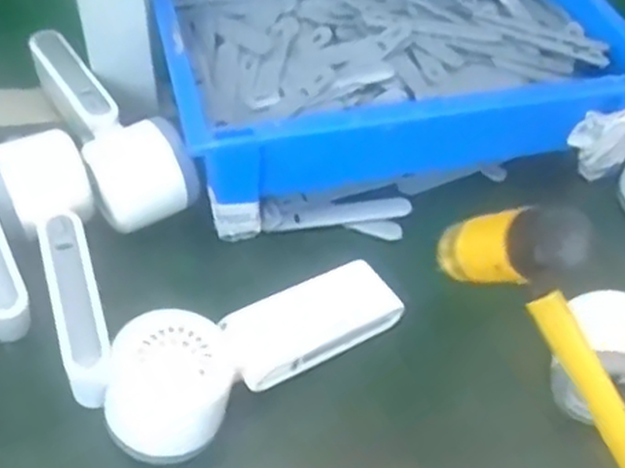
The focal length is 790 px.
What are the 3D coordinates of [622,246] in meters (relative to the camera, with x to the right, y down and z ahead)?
(0.208, 0.008, 0.525)

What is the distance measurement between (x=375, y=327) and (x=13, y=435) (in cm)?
20.0

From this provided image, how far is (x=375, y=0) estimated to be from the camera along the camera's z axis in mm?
544

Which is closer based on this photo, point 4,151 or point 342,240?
point 4,151

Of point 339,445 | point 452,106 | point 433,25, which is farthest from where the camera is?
point 433,25

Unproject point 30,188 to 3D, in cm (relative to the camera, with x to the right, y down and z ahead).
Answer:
(-15.8, -2.5, 44.8)

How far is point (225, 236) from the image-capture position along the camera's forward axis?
0.485m

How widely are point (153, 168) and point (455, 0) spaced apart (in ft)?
0.784

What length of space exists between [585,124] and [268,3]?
0.738ft

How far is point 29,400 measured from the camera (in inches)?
16.63

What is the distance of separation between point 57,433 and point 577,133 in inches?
14.32

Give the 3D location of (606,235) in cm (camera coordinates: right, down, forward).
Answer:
(19.9, 0.1, 53.0)

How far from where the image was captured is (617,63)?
1.691 ft

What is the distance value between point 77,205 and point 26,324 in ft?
0.237

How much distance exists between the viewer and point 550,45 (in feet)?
1.739

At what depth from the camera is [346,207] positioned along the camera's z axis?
0.508m

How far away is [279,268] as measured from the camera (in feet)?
1.644

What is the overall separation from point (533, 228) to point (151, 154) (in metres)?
0.264

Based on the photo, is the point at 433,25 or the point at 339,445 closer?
the point at 339,445

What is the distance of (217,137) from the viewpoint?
42.8 cm

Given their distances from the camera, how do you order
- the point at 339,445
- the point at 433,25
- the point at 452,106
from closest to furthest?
the point at 339,445
the point at 452,106
the point at 433,25

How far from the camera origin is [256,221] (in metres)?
0.486

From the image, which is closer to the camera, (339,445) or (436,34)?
(339,445)
